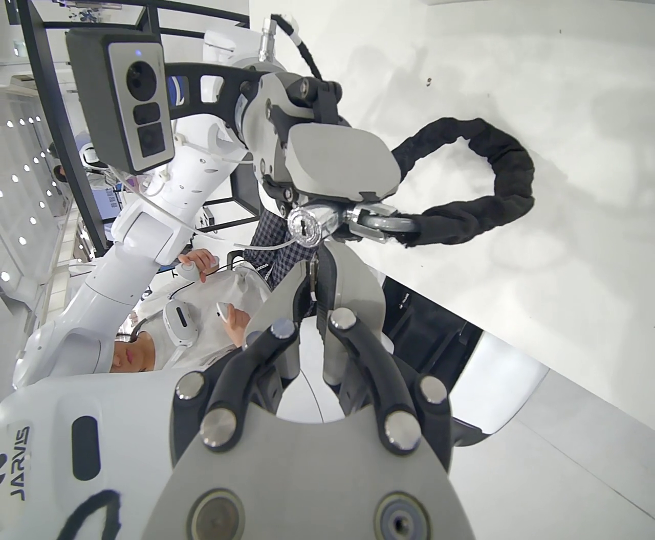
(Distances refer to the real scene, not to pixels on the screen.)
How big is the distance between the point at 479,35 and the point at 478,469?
1762mm

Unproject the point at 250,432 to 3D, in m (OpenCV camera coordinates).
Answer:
(-0.017, 0.041, 0.056)

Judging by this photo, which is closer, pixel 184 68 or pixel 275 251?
pixel 184 68

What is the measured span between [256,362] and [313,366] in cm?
34.2

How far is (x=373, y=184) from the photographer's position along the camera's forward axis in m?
0.116

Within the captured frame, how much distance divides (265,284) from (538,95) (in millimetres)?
846

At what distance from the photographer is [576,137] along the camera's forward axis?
8.21 inches

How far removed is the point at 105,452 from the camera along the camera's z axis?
0.234m

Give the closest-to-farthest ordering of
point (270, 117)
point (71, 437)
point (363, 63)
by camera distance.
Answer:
1. point (270, 117)
2. point (71, 437)
3. point (363, 63)

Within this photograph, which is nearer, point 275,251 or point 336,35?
point 336,35

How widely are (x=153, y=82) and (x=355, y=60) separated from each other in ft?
1.153

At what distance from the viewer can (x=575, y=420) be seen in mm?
777

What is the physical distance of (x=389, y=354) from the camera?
0.251 feet

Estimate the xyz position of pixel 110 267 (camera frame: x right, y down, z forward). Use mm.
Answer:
(-339, 11, 379)

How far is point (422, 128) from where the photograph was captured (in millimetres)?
294

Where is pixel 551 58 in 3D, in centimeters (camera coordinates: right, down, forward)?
(21.8, -19.0, 20.3)

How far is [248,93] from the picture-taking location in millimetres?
182

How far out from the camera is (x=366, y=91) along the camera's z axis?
0.366 m

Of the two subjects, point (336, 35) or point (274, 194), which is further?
point (336, 35)

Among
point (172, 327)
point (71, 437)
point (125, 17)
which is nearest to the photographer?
point (71, 437)

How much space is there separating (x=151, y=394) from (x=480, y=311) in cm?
45.2

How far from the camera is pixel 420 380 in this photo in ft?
0.236

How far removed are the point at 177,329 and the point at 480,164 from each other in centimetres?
86.6
